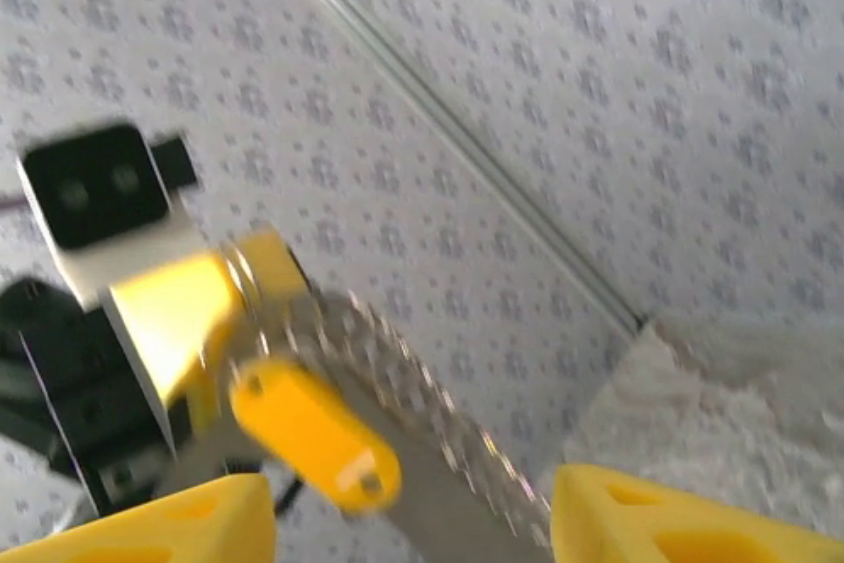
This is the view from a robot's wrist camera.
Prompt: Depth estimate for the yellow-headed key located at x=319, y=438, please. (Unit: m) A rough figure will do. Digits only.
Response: 0.16

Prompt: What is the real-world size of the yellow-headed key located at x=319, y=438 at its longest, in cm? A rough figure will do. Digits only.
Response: 5

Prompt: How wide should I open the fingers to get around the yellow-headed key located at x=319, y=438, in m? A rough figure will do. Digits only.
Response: 0.02

